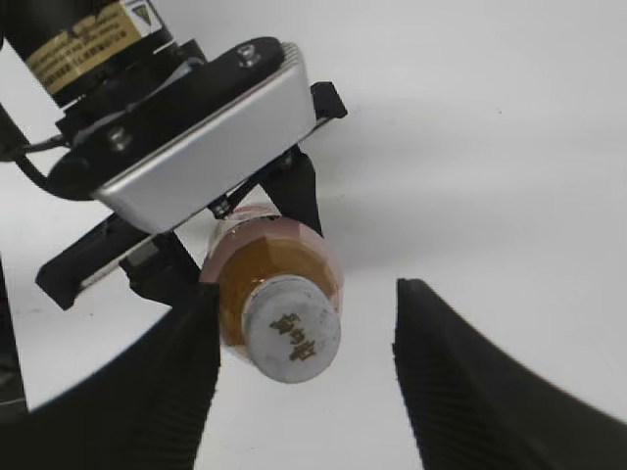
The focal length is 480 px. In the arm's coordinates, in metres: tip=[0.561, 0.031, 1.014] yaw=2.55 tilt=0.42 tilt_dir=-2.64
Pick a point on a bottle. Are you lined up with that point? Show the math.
Bottle: at (249, 264)
Spot straight below the gripper: (309, 315)
Offset right in the image: about -0.013 m
Offset up in the image: about 0.008 m
Image right, in the arm's axes = (cos(yaw), sin(yaw)) = (cos(2.55), sin(2.55)) = (-0.830, 0.558)
Image up, in the arm's axes = (-sin(yaw), cos(yaw)) = (-0.558, -0.830)
Move = offset right * image right + offset up * image up = -0.013 * (-0.830, 0.558) + 0.008 * (-0.558, -0.830) = (0.006, -0.014) m
Target = tip + move = (0.561, 0.031) + (0.006, -0.014) = (0.567, 0.017) m
Length of the move = sqrt(0.006^2 + (-0.014)^2) = 0.015 m
Lined up (within 0.02 m)? 0.015 < 0.02, so yes
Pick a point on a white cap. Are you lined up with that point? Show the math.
White cap: at (292, 330)
Spot straight below the gripper: (309, 315)
Offset right in the image: about -0.004 m
Offset up in the image: about -0.004 m
Image right, in the arm's axes = (cos(yaw), sin(yaw)) = (cos(2.55), sin(2.55)) = (-0.830, 0.558)
Image up, in the arm's axes = (-sin(yaw), cos(yaw)) = (-0.558, -0.830)
Move = offset right * image right + offset up * image up = -0.004 * (-0.830, 0.558) + (-0.004) * (-0.558, -0.830) = (0.006, 0.001) m
Target = tip + move = (0.561, 0.031) + (0.006, 0.001) = (0.567, 0.032) m
Length of the move = sqrt(0.006^2 + 0.001^2) = 0.006 m
Lined up (within 0.02 m)? 0.006 < 0.02, so yes
